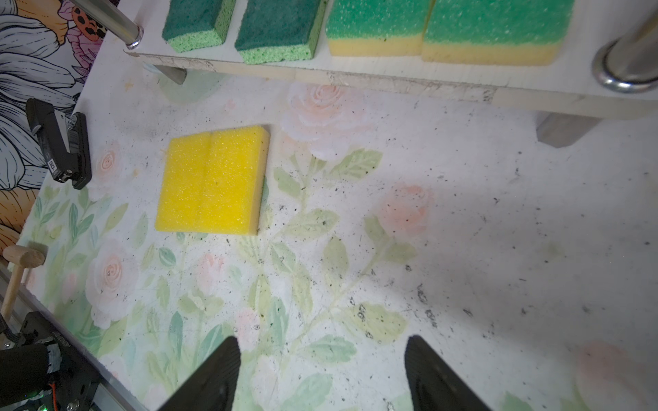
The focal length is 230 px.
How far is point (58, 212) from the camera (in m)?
0.405
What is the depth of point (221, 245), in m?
0.270
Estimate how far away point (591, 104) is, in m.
0.126
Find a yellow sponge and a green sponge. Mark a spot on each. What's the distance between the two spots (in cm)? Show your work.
Yellow sponge: at (211, 193), depth ≈ 26.1 cm
Green sponge: at (197, 22), depth ≈ 21.8 cm
Gap across the image ≈ 14.8 cm
Depth gap = 26.1 - 21.8 = 4.3 cm
Total distance = √(gap across the image² + depth gap²) = √(14.8² + 4.3²) = 15.4 cm
